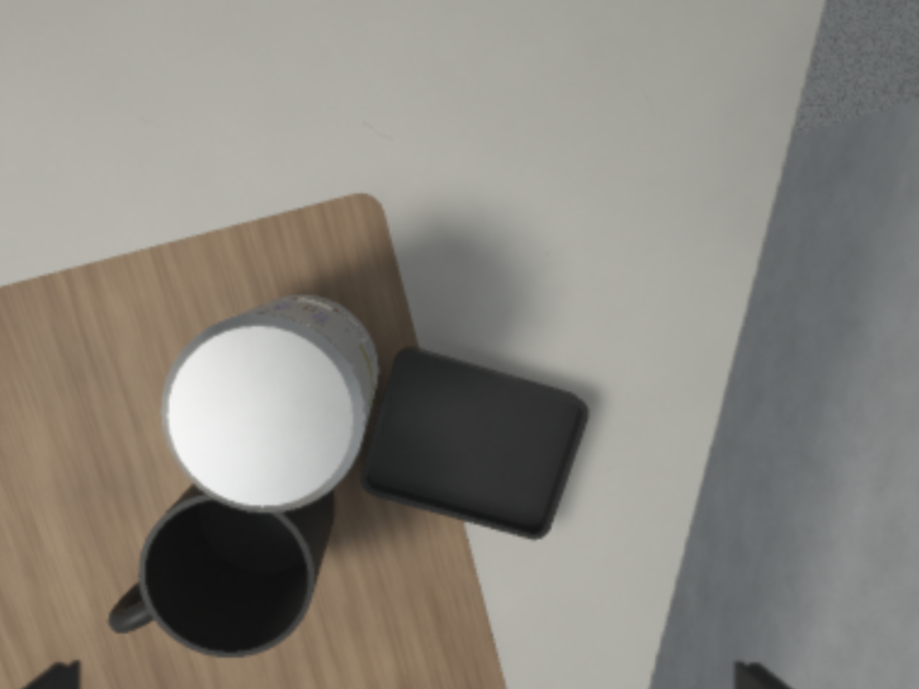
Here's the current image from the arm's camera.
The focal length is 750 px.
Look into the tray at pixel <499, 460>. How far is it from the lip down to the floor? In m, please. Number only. 0.01
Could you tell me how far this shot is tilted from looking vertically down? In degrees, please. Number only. 8
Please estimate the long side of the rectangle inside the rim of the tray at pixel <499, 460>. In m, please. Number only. 0.09
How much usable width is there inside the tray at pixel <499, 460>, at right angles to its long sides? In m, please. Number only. 0.07
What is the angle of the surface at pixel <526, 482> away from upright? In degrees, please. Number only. 90
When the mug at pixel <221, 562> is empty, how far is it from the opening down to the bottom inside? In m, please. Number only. 0.08
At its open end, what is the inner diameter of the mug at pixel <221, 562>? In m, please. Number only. 0.07
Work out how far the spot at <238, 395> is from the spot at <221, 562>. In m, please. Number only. 0.15
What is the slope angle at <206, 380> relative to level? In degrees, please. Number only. 0
